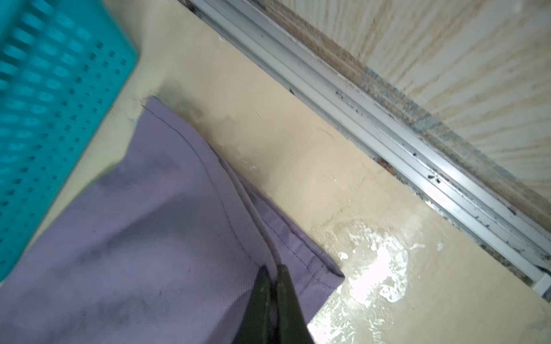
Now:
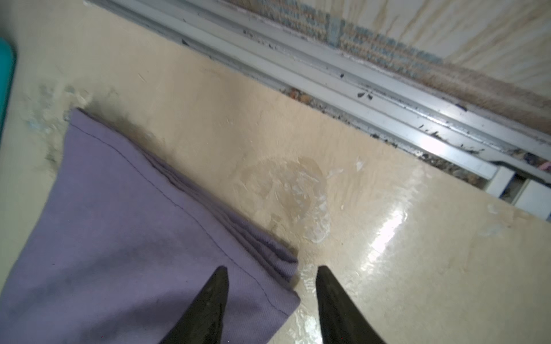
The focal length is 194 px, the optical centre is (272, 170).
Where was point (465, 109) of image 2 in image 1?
[514, 213]
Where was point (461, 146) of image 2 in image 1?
[508, 243]
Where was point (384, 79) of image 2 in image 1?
[452, 169]
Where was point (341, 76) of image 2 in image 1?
[414, 154]
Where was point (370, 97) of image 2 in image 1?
[438, 181]
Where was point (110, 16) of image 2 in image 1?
[241, 56]
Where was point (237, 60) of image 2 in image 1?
[340, 123]
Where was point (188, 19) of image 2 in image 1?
[291, 67]
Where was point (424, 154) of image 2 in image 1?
[482, 244]
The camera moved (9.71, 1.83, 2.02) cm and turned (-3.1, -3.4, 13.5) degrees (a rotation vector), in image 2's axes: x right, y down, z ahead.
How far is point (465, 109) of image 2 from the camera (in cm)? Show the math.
Same point in image 1: (514, 213)
Lens distortion: small
Without the rotation = (514, 213) rotated by (3.1, 3.4, -13.5) degrees = (548, 142)
Disparity in x = 548 - 465 = 83 px
Pixels from centre = 548 - 272 = 276 px
Depth = (focal length * move right - pixels from centre * move ahead) / disparity = (194 * 9.71 - 276 * 2.02) / 83 = (1883.74 - 557.52) / 83 = 1326.22 / 83 = 16.0 cm
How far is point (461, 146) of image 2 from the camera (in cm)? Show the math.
Same point in image 1: (508, 243)
Lens distortion: small
Without the rotation = (508, 243) rotated by (3.1, 3.4, -13.5) degrees = (546, 175)
Disparity in x = 546 - 461 = 85 px
Pixels from centre = 546 - 272 = 274 px
Depth = (focal length * move right - pixels from centre * move ahead) / disparity = (194 * 9.71 - 274 * 2.02) / 85 = (1883.74 - 553.48) / 85 = 1330.26 / 85 = 15.7 cm
